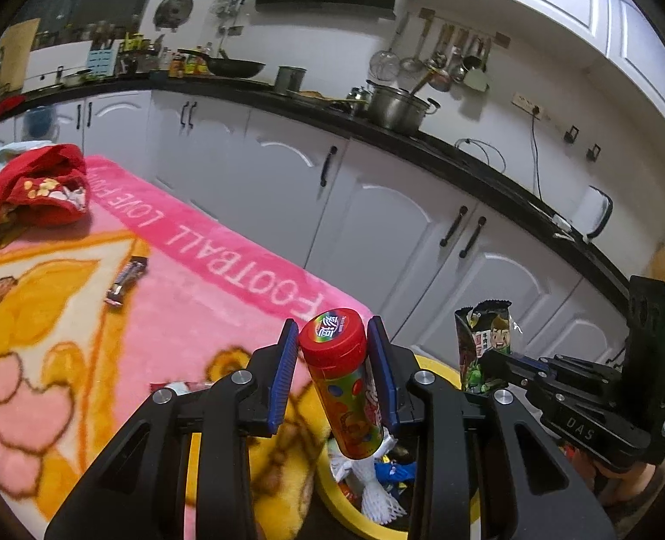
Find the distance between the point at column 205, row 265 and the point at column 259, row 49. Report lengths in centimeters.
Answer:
161.1 centimeters
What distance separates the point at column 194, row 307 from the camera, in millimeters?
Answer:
252 millimeters
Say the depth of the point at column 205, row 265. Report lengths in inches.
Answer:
12.0 inches
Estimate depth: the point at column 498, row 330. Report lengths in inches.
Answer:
6.4 inches
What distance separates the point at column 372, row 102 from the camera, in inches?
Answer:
34.2 inches
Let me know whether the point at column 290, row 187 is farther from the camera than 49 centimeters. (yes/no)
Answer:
yes
